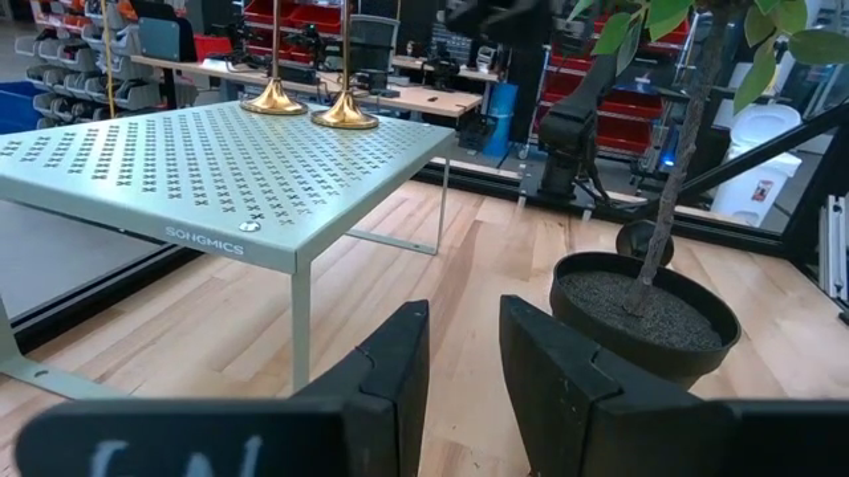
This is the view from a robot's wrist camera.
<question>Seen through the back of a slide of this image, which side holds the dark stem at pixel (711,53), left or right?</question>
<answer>Left</answer>
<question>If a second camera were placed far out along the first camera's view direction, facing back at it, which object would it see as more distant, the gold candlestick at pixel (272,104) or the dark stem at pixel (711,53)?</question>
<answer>The dark stem</answer>
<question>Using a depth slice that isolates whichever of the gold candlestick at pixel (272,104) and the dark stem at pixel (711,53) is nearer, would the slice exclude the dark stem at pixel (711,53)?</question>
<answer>No</answer>
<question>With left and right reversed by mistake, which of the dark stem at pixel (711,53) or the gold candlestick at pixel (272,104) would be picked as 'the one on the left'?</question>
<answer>The dark stem</answer>
